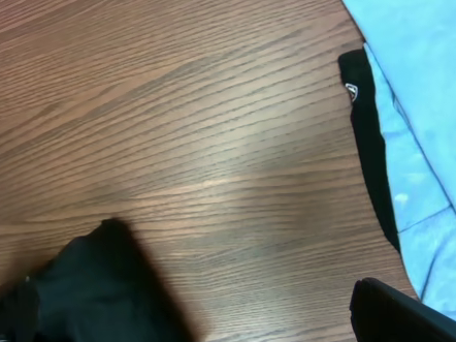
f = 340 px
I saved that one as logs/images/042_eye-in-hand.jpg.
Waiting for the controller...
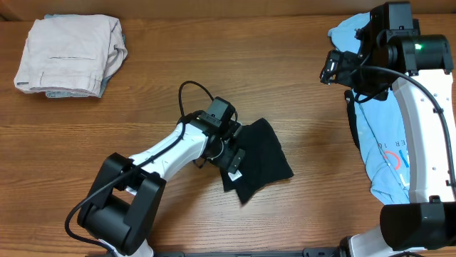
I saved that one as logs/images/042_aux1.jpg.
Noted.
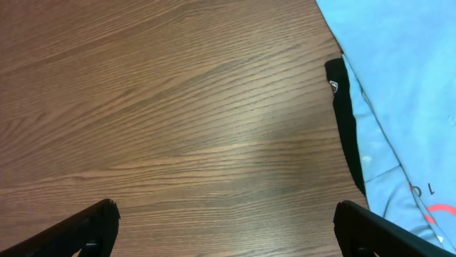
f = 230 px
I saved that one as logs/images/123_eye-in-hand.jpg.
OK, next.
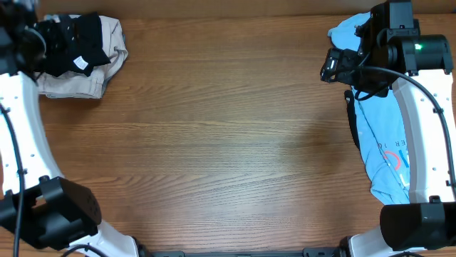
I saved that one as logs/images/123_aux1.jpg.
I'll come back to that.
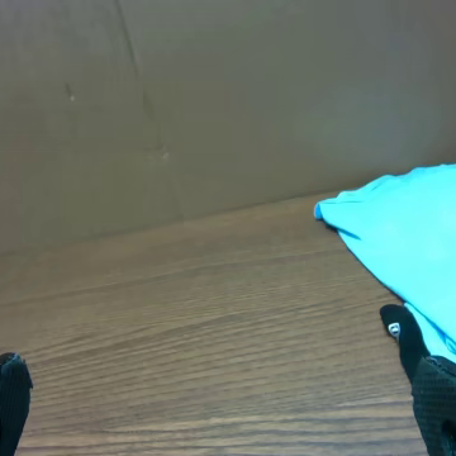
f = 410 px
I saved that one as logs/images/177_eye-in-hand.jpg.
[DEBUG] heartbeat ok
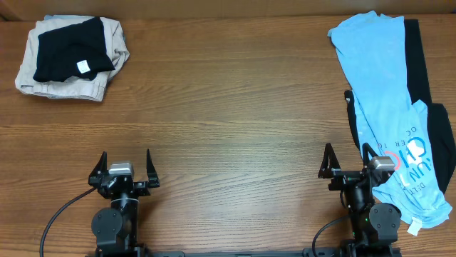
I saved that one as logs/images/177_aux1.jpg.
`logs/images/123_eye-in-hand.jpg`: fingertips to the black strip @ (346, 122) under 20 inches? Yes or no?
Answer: yes
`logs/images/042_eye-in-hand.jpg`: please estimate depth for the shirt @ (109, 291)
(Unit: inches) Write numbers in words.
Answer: thirteen inches
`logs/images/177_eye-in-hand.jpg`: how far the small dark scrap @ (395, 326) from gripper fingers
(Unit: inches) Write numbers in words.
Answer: eleven inches
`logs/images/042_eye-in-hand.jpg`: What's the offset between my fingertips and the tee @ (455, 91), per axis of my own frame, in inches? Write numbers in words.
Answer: eight inches to the right, then one inch up, then eight inches forward
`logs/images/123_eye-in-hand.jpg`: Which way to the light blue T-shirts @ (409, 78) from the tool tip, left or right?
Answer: right
